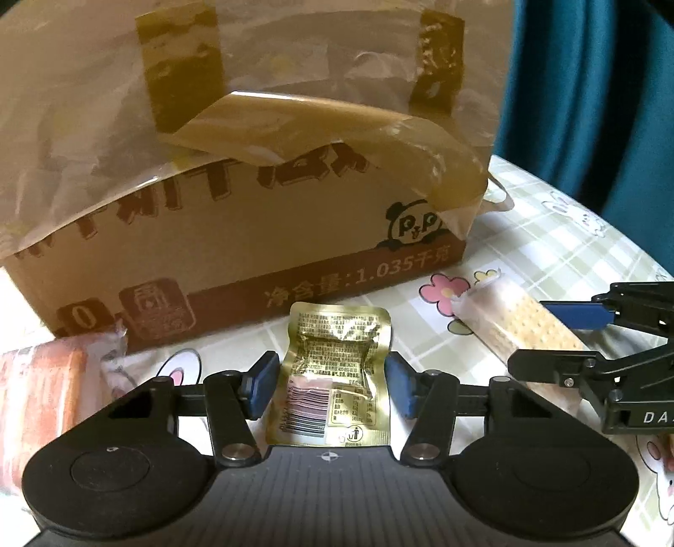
Q: how far the crinkled gold foil snack pouch at column 334, row 374 from the checked green-and-white worktop at column 560, row 261
In metres, please.
A: About 0.233 metres.
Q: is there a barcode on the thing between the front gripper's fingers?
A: Yes, on its lower left.
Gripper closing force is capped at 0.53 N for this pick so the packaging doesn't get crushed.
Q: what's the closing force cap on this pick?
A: The closing force is capped at 0.53 N.
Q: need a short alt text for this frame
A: A gold foil pouch between black gripper fingers, in front of a cardboard box on a checked tablecloth.
Q: Find which of the panda logo at column 415, row 226 and the point at column 305, row 195 lies farther from the camera.
A: The panda logo at column 415, row 226.
Q: How much further from the lens than the point at column 115, row 412 is the crinkled gold foil snack pouch at column 334, row 374? In metres, please.
A: About 0.077 metres.
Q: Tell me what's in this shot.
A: A black gripper around a small gold foil pouch, with a cardboard box behind, clear-wrapped items to the left and right, a second gripper at the right edge and a teal curtain in the background.
